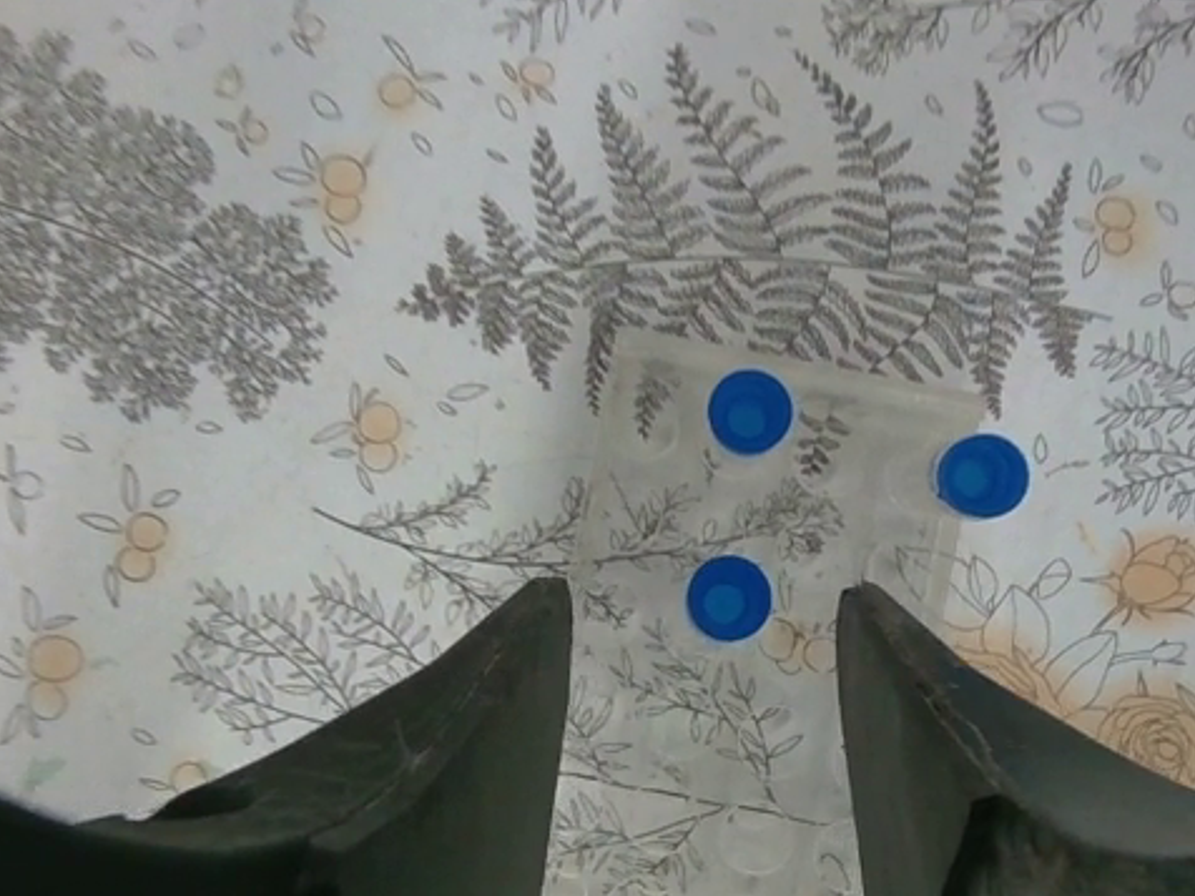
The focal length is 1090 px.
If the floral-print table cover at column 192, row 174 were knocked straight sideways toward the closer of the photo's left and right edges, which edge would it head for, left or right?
left

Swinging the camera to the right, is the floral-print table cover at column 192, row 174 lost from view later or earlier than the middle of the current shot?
earlier

